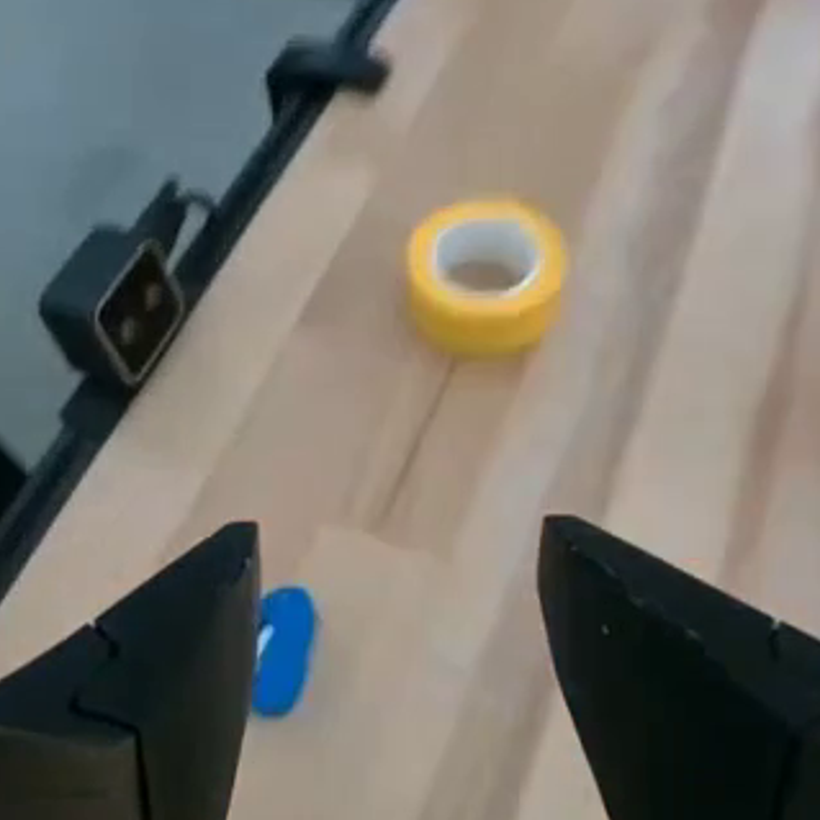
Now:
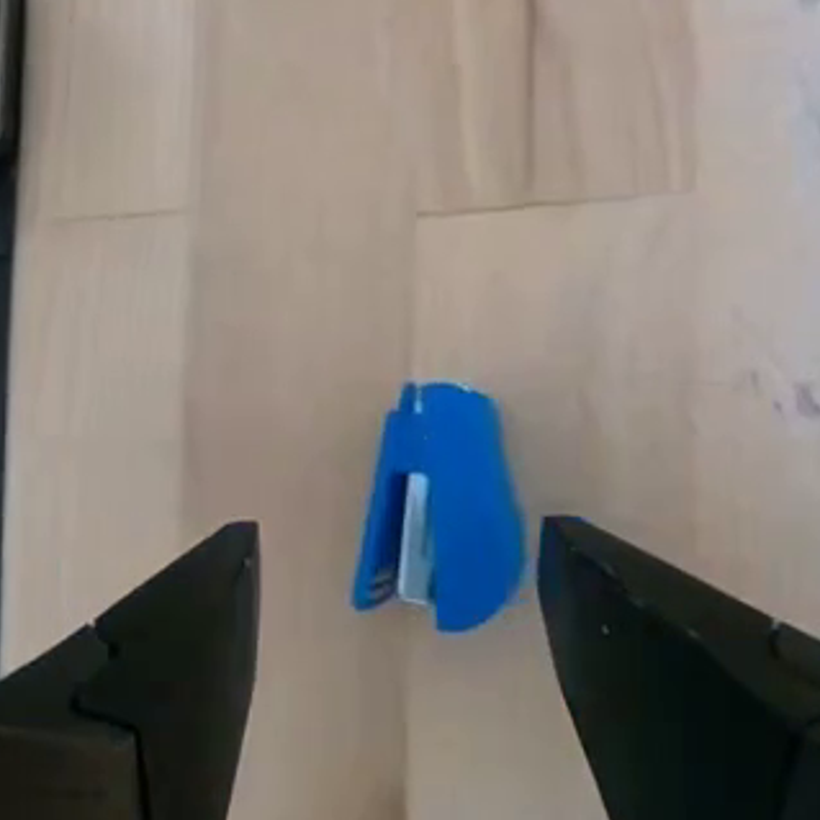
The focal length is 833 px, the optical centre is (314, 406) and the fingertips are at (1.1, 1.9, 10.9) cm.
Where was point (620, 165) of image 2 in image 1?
[423, 537]
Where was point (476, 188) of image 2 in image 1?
[355, 519]
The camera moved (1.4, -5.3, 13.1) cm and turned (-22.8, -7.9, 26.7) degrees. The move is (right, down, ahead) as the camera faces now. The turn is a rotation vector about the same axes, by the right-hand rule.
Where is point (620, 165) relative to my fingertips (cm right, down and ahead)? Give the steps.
In image 1: (423, 537)
Lens distortion: small
With the camera's turn undone = (423, 537) rotated by (22.8, 7.9, -26.7) degrees = (516, 115)
Parallax in x = 516 - 620 = -104 px
Pixels from centre = 516 - 314 = 202 px
Depth = (focal length × move right - pixels from centre × move ahead) / parallax = (833 × 1.4 - 202 × 13.1) / (-104) = (1166.2 - 2646.2) / (-104) = -1480 / (-104) = 14.2 cm
Right of the camera = (x - centre x) × depth / focal length = (620 - 314) × 14.2 / 833 = 5.2 cm
Down from the camera = (y - centre y) × depth / focal length = (165 - 406) × 14.2 / 833 = -4.1 cm
Offset = (right, down, depth) - fingertips = (5.2, -4.1, 14.2) - (1.1, 1.9, 10.9) = (4.1, -6.0, 3.3) cm
Between the fingers? no
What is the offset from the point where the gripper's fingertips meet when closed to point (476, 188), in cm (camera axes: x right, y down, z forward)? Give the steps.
In image 1: (355, 519)
Lens distortion: small
With the camera's turn undone = (355, 519) rotated by (22.8, 7.9, -26.7) degrees = (442, 132)
Parallax in y = 132 - 188 = -56 px
Pixels from centre = 132 - 406 = -274 px
Depth = (focal length × move down - pixels from centre × move ahead) / parallax = (833 × (-5.3) - (-274) × 13.1) / (-56) = (-4414.9 - (-3589.4)) / (-56) = -825.5 / (-56) = 14.7 cm
Right of the camera = (x - centre x) × depth / focal length = (476 - 314) × 14.7 / 833 = 2.9 cm
Down from the camera = (y - centre y) × depth / focal length = (188 - 406) × 14.7 / 833 = -3.8 cm
Offset = (right, down, depth) - fingertips = (2.9, -3.8, 14.7) - (1.1, 1.9, 10.9) = (1.8, -5.7, 3.8) cm
Between the fingers? no
